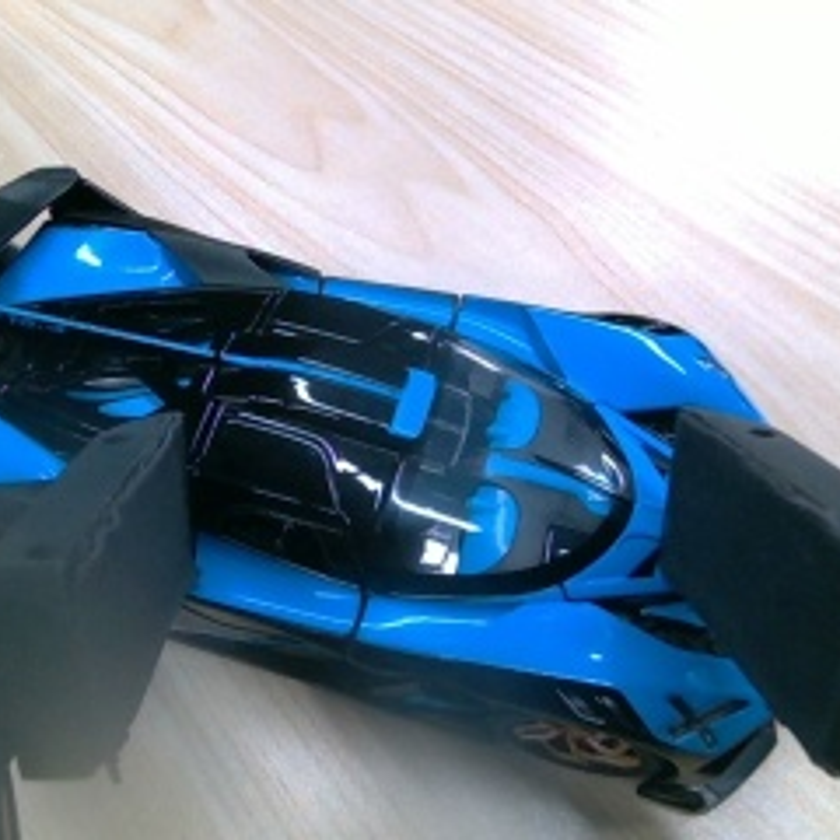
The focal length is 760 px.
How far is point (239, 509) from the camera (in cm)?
10.3
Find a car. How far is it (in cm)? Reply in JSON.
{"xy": [428, 428], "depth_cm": 10.3}
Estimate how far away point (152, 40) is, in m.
0.230
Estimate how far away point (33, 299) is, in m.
0.128
